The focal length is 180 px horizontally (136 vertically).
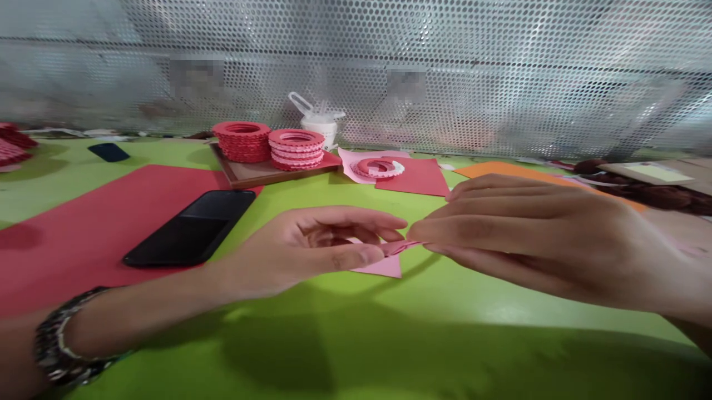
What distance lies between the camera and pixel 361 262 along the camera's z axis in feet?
0.299

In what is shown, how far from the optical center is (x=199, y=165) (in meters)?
0.391

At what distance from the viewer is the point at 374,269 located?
19.4 centimetres

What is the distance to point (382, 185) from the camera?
1.209 feet

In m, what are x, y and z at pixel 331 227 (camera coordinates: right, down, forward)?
(-0.015, 0.030, 0.138)

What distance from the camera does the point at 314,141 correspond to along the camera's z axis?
0.360 metres

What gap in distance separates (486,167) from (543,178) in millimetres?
128

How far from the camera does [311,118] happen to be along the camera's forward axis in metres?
0.442

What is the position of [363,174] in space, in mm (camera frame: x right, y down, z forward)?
(30, -73, 392)

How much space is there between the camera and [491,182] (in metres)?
0.108

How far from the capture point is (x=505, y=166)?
1.685 feet

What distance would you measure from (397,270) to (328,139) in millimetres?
462

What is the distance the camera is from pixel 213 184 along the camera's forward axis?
1.107ft

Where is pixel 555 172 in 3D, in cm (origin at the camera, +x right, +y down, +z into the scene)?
(58.7, -10.3, 50.5)
